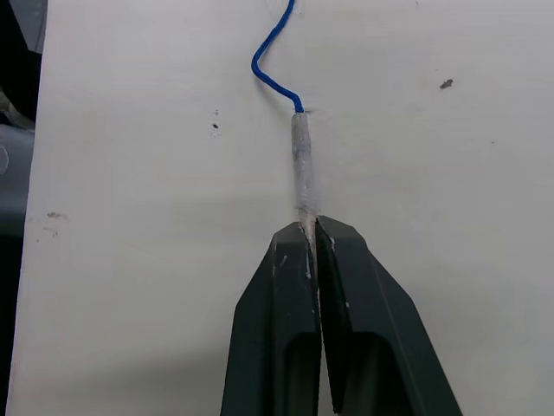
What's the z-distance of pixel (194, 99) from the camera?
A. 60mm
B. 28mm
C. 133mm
C
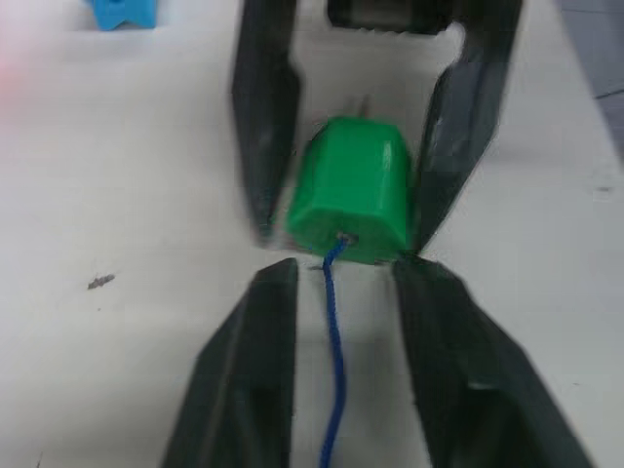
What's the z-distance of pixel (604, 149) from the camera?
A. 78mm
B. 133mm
B
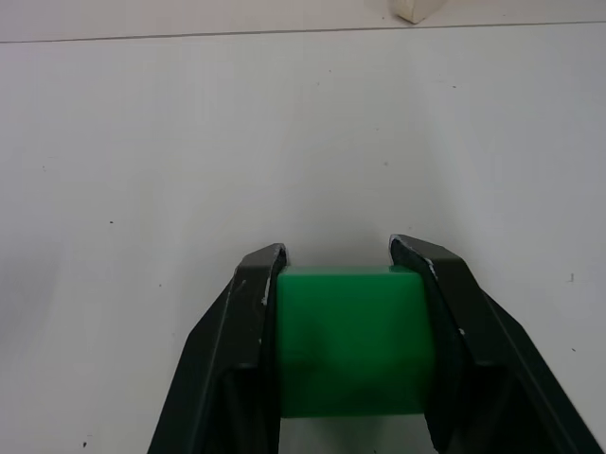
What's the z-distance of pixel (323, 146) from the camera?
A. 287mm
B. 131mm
B
